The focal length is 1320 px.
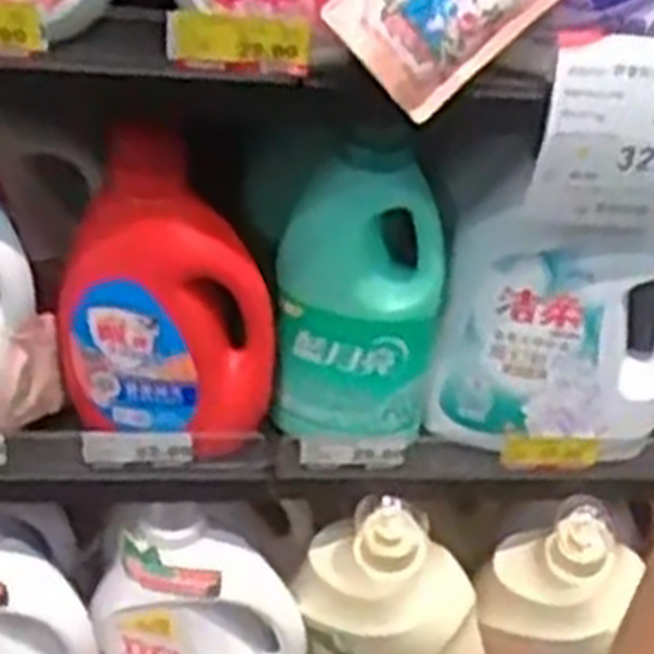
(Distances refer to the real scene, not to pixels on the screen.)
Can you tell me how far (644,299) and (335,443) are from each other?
302 millimetres

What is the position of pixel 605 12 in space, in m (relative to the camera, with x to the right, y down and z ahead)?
(0.202, -0.227, 0.972)

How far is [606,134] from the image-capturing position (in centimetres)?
100.3

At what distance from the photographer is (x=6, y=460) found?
1.150m

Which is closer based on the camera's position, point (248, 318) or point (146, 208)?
point (146, 208)

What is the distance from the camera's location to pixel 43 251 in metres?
1.271

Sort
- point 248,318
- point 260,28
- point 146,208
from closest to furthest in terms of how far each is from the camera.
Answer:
point 260,28, point 146,208, point 248,318

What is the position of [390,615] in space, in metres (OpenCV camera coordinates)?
(0.059, 0.270, 1.222)

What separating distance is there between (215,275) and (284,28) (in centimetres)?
23.7

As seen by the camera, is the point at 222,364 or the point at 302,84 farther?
the point at 222,364

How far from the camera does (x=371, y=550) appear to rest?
47.68 inches

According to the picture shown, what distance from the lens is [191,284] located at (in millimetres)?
1107

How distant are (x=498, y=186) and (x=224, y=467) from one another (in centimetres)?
34.7

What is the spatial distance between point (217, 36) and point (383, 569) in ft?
1.702

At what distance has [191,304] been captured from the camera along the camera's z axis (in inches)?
44.02

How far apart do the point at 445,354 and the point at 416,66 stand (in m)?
0.328

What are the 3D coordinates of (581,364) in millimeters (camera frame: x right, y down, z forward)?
(228, 33, 1174)

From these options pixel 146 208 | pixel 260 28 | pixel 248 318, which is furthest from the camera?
pixel 248 318

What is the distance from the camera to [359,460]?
3.967 feet

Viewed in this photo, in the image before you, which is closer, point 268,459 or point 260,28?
point 260,28

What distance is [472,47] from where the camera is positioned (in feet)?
3.105

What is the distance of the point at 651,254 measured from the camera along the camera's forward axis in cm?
110.5

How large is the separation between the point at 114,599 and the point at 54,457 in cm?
20.1
